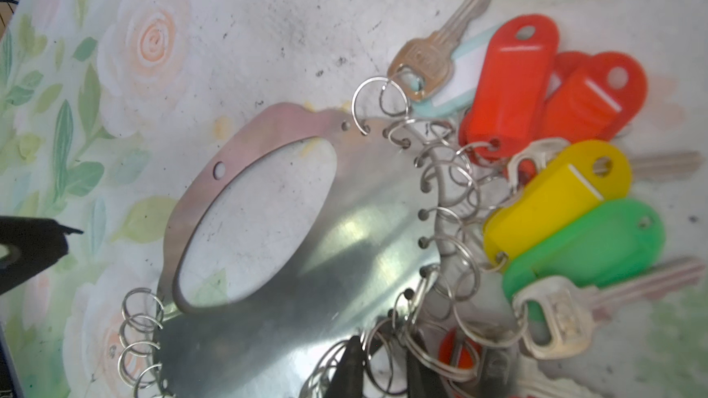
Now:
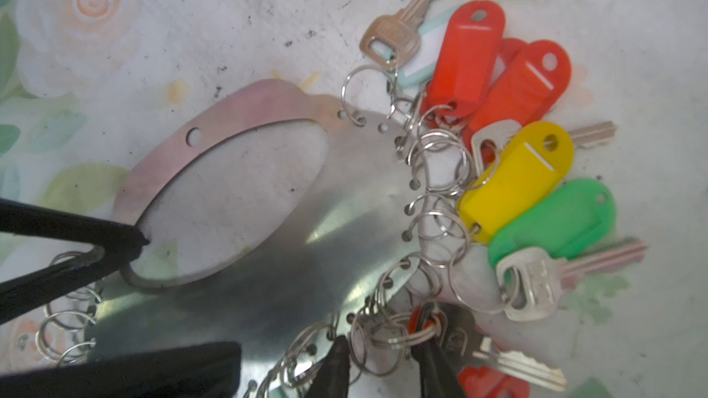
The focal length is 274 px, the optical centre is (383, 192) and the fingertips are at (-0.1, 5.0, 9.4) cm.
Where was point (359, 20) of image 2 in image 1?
[390, 41]
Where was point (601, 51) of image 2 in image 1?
[697, 54]
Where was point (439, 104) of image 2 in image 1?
[478, 141]
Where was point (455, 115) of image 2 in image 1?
[498, 155]
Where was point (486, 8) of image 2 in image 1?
[535, 23]
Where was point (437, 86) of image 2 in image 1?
[475, 122]
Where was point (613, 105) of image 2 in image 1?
out of view
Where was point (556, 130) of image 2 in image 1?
[612, 152]
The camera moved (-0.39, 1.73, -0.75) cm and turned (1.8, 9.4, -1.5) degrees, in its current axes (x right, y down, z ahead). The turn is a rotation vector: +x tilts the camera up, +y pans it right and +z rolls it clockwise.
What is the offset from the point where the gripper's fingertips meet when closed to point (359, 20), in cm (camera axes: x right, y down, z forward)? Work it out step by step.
In image 1: (390, 41)
Lens distortion: small
Corrected for the turn = (390, 41) rotated by (-1.8, -9.4, 1.5) degrees = (349, 51)
Shift in y = 51 − 20 = 31 px
Pixels from centre = 51 − 192 = -141 px
Depth = (focal length × move down − pixels from centre × move ahead) / shift = (274 × 1.73 − (-141) × (-0.75)) / 31 = (474.02 − 105.75) / 31 = 368.27 / 31 = 11.9 cm
Right of the camera ≈ -1.0 cm
Down from the camera ≈ -7.0 cm
Offset = (right, down, depth) − fingertips = (-1.0, -7.0, 11.9) − (-0.1, 5.0, 9.4) = (-0.9, -12.0, 2.5) cm
Would closing now pinch that exact spot? no
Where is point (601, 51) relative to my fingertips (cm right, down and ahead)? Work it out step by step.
In image 1: (697, 54)
Lens distortion: small
Corrected for the turn = (697, 54) rotated by (-1.8, -9.4, 1.5) degrees = (608, 90)
Shift in y = 90 − 51 = 39 px
Pixels from centre = 90 − 192 = -102 px
Depth = (focal length × move down − pixels from centre × move ahead) / shift = (274 × 1.73 − (-102) × (-0.75)) / 39 = (474.02 − 76.5) / 39 = 397.52 / 39 = 10.2 cm
Right of the camera ≈ 8.1 cm
Down from the camera ≈ -4.9 cm
Offset = (right, down, depth) − fingertips = (8.1, -4.9, 10.2) − (-0.1, 5.0, 9.4) = (8.2, -9.9, 0.8) cm
Would closing now pinch that exact spot? no
